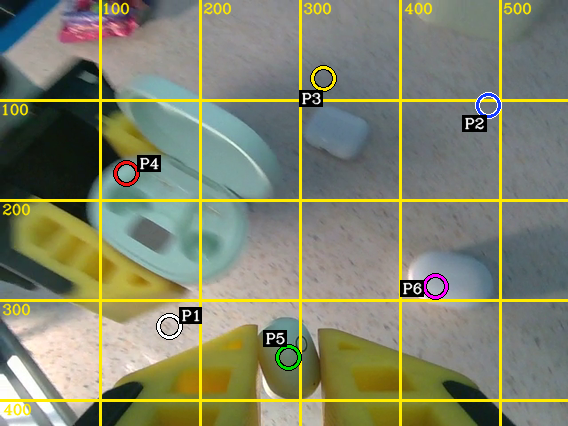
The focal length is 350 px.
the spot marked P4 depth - 13.2 centimeters
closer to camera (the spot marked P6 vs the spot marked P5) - The spot marked P5
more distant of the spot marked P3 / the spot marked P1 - The spot marked P3
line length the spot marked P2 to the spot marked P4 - 34.0 centimeters
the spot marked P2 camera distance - 33.3 centimeters
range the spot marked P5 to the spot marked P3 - 34.9 centimeters
